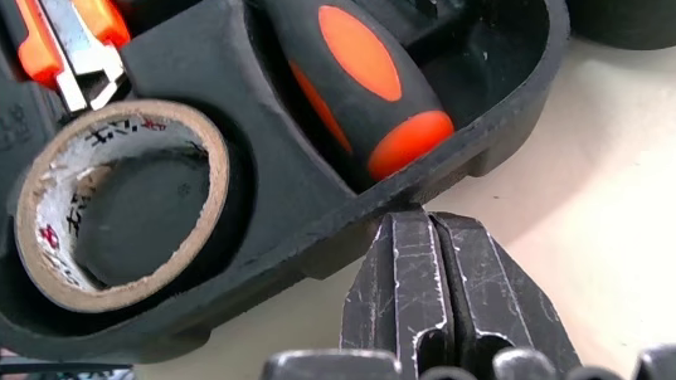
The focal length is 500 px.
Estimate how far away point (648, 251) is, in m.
0.112
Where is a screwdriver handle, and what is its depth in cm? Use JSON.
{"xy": [355, 66], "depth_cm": 11.3}
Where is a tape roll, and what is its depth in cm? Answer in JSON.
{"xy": [123, 205], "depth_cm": 12.0}
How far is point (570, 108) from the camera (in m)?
0.130
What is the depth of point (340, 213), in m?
0.094
